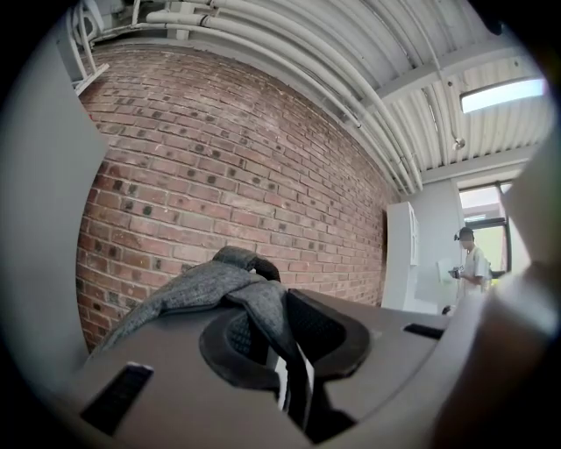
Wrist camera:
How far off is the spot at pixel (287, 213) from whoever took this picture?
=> Roughly 64.5 centimetres from the viewpoint.
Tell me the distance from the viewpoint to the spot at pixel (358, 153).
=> Maybe 117.8 centimetres.
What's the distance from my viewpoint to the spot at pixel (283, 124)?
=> Somewhere near 69.9 centimetres.
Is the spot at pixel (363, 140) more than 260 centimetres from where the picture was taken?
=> no
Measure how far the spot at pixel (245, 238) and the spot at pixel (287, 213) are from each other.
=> I'd say 23.5 centimetres.
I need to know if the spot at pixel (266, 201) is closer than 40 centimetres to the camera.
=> no
